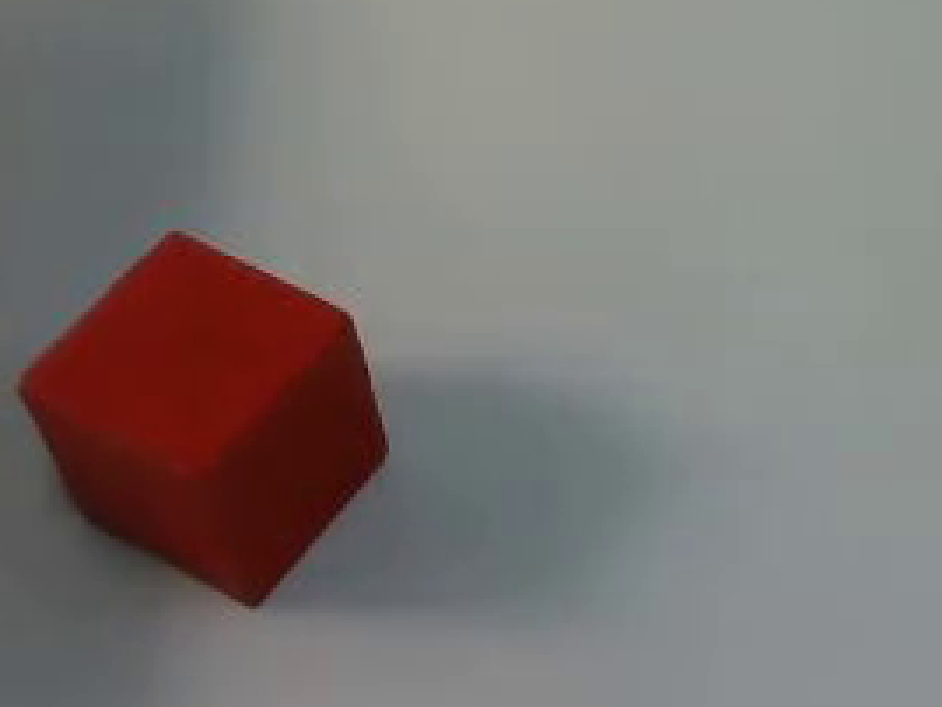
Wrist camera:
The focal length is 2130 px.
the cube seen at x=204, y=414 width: 6.9 cm.
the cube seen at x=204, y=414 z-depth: 43.2 cm.
